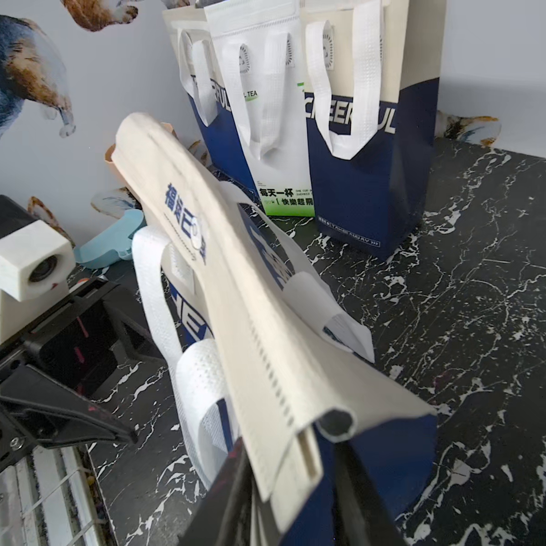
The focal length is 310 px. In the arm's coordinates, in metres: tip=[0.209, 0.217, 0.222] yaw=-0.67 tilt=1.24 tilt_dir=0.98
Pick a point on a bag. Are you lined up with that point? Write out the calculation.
Bag: at (371, 42)
Where the gripper would land if lowered vertically: (295, 451)
Error right in the picture ≈ 0.070 m
Error up in the picture ≈ 0.282 m
Picture right, in the arm's axes = (cos(yaw), sin(yaw)) = (cos(-0.67), sin(-0.67)) = (0.784, -0.621)
Picture up, in the arm's axes = (-sin(yaw), cos(yaw)) = (0.621, 0.784)
Move = error right × picture right + error up × picture up = 0.070 × (0.784, -0.621) + 0.282 × (0.621, 0.784) = (0.230, 0.178) m
New position = tip + move = (0.209, 0.217) + (0.230, 0.178) = (0.439, 0.395) m
Length of the move = √(0.230² + 0.178²) = 0.291 m
Lined up (within 0.02 m)? 0.291 ≥ 0.02, so no
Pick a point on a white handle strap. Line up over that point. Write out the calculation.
White handle strap: at (271, 78)
Where the gripper would land if lowered vertically: (295, 451)
Error right in the picture ≈ -0.031 m
Error up in the picture ≈ 0.375 m
Picture right, in the arm's axes = (cos(yaw), sin(yaw)) = (cos(-0.67), sin(-0.67)) = (0.784, -0.621)
Picture up, in the arm's axes = (-sin(yaw), cos(yaw)) = (0.621, 0.784)
Move = error right × picture right + error up × picture up = -0.031 × (0.784, -0.621) + 0.375 × (0.621, 0.784) = (0.209, 0.313) m
New position = tip + move = (0.209, 0.217) + (0.209, 0.313) = (0.418, 0.530) m
Length of the move = √(0.209² + 0.313²) = 0.376 m
Lined up before moving (within 0.02 m)? 0.376 ≥ 0.02, so no
